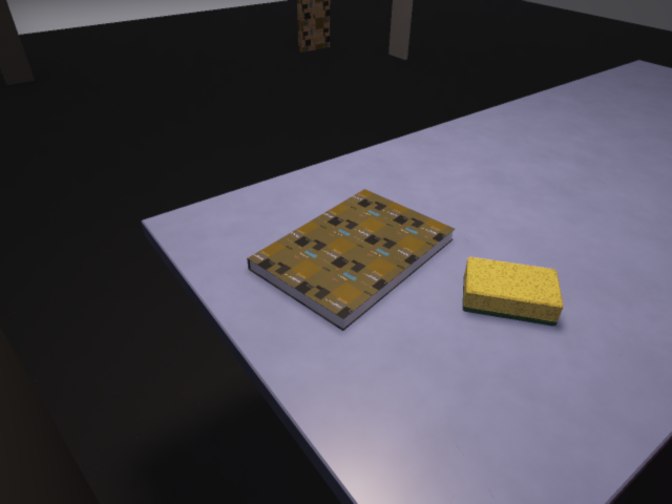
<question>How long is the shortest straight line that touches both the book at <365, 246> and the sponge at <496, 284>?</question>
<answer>5.1 cm</answer>
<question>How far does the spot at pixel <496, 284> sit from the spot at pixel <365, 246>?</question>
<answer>16.9 cm</answer>
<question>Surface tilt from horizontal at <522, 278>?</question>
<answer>0°</answer>
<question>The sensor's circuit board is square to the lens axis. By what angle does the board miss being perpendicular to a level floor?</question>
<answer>37°</answer>
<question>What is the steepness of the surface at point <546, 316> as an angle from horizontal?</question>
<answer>89°</answer>
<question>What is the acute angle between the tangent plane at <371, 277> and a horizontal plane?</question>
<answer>0°</answer>
